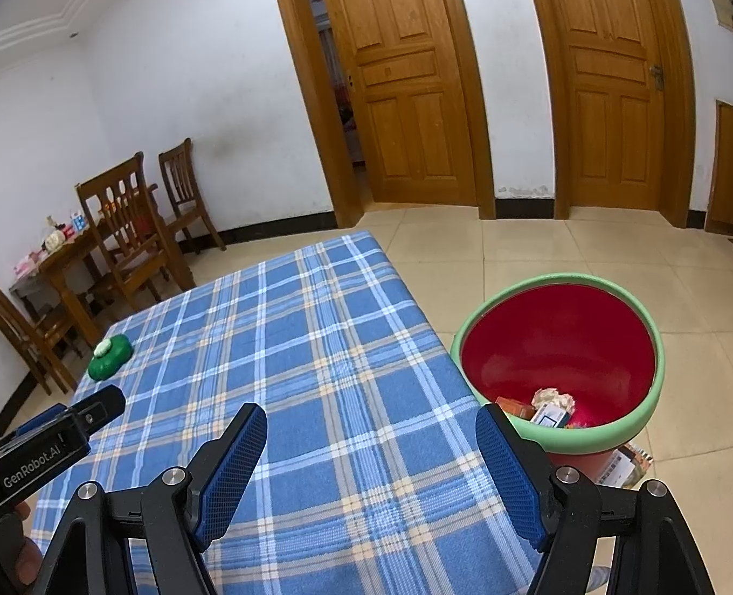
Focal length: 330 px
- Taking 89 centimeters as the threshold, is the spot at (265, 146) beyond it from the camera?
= Yep.
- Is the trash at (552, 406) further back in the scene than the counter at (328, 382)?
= Yep.
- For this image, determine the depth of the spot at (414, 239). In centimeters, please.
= 177.1
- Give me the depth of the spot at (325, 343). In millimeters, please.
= 345
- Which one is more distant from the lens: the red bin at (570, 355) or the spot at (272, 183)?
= spot at (272, 183)
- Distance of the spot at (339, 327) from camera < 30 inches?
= Yep.
